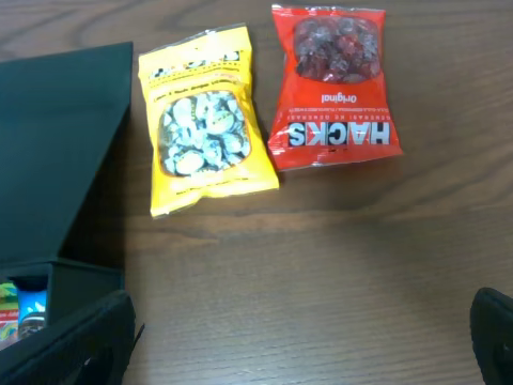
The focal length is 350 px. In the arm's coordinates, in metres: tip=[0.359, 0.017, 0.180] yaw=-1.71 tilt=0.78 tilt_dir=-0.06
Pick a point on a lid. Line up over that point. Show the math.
Lid: pixel (45, 105)
Where the gripper would land: (316, 317)
Error right in the picture ≈ -0.277 m
Error up in the picture ≈ 0.203 m
Picture right, in the arm's axes = (cos(yaw), sin(yaw)) = (cos(-1.71), sin(-1.71)) = (-0.139, -0.990)
Picture up, in the arm's axes = (-sin(yaw), cos(yaw)) = (0.990, -0.139)
Move = error right × picture right + error up × picture up = -0.277 × (-0.139, -0.990) + 0.203 × (0.990, -0.139) = (0.239, 0.246) m
Goal = tip + move = (0.359, 0.017) + (0.239, 0.246) = (0.598, 0.263) m
Length of the move = √(0.239² + 0.246²) = 0.343 m
Lined up before moving (within 0.02 m)? 0.343 ≥ 0.02, so no
